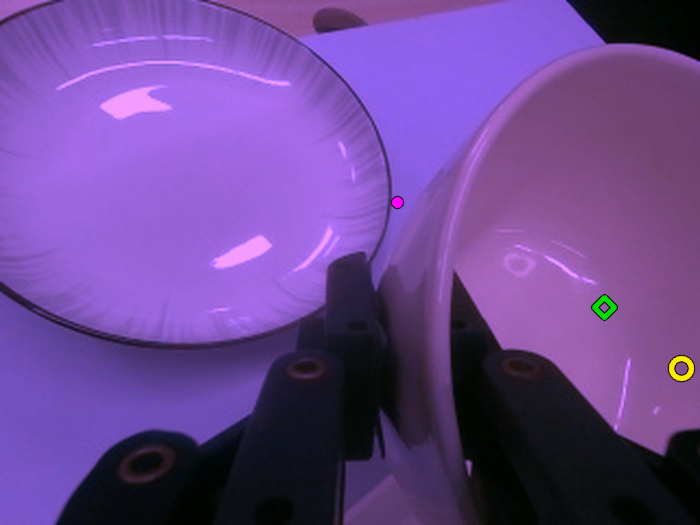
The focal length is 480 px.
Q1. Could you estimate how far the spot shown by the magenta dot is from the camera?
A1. 26.2 cm

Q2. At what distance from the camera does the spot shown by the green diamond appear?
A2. 13.5 cm

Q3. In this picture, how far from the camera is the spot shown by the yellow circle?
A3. 11.7 cm

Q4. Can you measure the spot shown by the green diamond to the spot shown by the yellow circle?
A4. 2.4 cm

